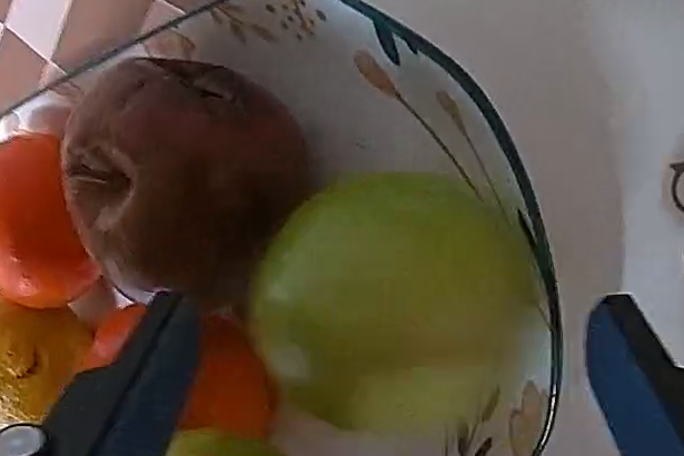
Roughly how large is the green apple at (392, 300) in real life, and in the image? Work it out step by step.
Real span ~ 5.7 cm
Endpoints: (332, 423), (453, 180)
Apparent span = sqrt((453 - 332)**2 + (423 - 180)**2) = 271 px
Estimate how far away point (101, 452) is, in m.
0.075
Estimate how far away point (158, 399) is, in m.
0.095
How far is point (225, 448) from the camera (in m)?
0.133
